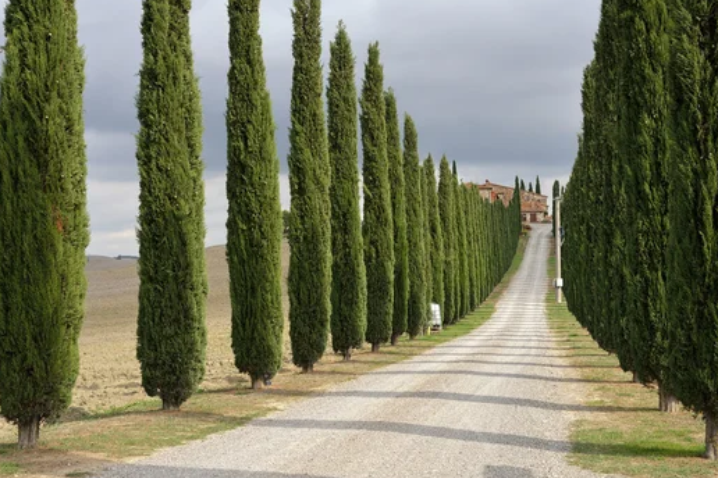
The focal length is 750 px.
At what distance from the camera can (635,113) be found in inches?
489

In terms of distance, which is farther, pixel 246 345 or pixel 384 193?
pixel 384 193

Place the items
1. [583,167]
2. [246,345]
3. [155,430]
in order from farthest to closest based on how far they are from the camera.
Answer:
1. [583,167]
2. [246,345]
3. [155,430]

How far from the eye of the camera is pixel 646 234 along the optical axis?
12196 mm

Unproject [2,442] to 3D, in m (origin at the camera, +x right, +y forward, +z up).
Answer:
(-5.35, 11.41, -3.05)

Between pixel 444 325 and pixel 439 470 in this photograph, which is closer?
pixel 439 470

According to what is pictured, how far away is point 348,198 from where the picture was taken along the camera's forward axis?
77.4ft

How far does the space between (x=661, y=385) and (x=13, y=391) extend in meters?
9.99

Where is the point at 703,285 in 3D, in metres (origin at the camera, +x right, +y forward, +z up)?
(4.03, 8.74, -0.55)

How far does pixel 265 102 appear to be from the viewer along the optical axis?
16367 millimetres

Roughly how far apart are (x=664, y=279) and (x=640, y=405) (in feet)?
9.28

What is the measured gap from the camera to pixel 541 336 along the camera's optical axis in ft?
105

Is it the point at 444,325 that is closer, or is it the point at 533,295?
the point at 444,325

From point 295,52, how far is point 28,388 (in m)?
12.9

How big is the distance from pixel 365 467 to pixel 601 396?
26.0ft

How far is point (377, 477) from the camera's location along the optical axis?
7951mm

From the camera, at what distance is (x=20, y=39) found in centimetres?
996

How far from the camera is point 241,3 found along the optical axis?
16.5 metres

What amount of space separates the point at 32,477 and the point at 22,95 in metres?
4.89

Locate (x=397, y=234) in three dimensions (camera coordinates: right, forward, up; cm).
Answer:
(152, 2985, 19)

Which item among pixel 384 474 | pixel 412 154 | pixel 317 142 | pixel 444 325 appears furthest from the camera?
pixel 444 325

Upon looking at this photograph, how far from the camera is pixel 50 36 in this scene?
10120 mm

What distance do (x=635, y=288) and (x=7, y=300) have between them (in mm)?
9302
